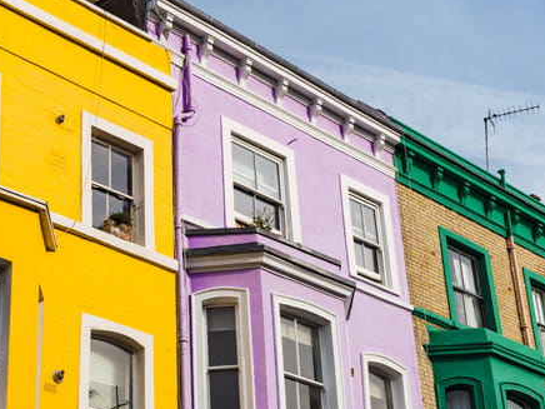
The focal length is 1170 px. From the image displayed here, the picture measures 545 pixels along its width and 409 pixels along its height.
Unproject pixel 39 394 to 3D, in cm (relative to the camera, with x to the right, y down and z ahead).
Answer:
(-295, 241, 1500)

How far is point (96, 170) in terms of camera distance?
694 inches

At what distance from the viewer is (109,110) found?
59.3 feet

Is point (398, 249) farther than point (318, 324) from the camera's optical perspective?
Yes

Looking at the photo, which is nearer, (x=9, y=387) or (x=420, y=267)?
(x=9, y=387)

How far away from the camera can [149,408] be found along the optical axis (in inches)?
644

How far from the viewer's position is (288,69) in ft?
69.9

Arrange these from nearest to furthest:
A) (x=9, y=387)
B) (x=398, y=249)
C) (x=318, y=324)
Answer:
(x=9, y=387)
(x=318, y=324)
(x=398, y=249)

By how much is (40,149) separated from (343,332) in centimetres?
592

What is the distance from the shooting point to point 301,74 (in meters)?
21.6

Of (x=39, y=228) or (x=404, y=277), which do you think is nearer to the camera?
(x=39, y=228)

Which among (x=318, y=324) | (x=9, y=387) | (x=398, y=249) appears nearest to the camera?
(x=9, y=387)

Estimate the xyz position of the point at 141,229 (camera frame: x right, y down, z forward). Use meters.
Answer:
(-1.96, 0.38, 17.77)

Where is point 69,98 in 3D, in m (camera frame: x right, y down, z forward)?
(-2.99, -1.57, 17.49)

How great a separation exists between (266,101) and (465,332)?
5831 mm

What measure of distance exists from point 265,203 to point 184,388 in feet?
14.4

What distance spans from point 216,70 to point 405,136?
513 centimetres

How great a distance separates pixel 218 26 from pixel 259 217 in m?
3.36

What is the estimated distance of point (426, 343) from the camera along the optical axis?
2208 centimetres

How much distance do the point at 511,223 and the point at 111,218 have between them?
1145 centimetres

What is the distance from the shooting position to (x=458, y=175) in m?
24.8

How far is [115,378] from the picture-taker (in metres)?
16.5

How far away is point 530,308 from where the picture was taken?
25.2 metres
